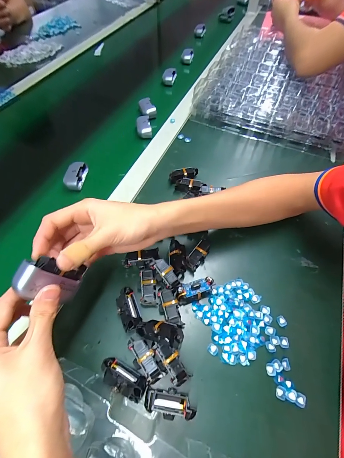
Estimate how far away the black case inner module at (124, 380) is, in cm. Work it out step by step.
Endpoints: (102, 364), (144, 392)
True size ≈ 5.7 cm
Size in the image = √((144 − 102)² + (392 − 364)²) = 50 px
Focal length ≈ 230 px
Depth = focal length × true size ÷ size in the image = 230 × 5.7 ÷ 50 = 26.2 cm
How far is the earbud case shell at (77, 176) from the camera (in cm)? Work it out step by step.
Endpoints: (81, 161), (70, 190)
True size ≈ 5.7 cm
Size in the image = √((81 − 70)² + (190 − 161)²) = 31 px
Depth = focal length × true size ÷ size in the image = 230 × 5.7 ÷ 31 = 42.3 cm
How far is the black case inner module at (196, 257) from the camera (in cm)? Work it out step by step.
Endpoints: (209, 242), (187, 269)
True size ≈ 5.1 cm
Size in the image = √((209 − 187)² + (269 − 242)²) = 35 px
Depth = focal length × true size ÷ size in the image = 230 × 5.1 ÷ 35 = 33.5 cm
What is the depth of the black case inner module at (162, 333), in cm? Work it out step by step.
Endpoints: (137, 325), (183, 339)
True size ≈ 5.7 cm
Size in the image = √((183 − 137)² + (339 − 325)²) = 48 px
Depth = focal length × true size ÷ size in the image = 230 × 5.7 ÷ 48 = 27.3 cm
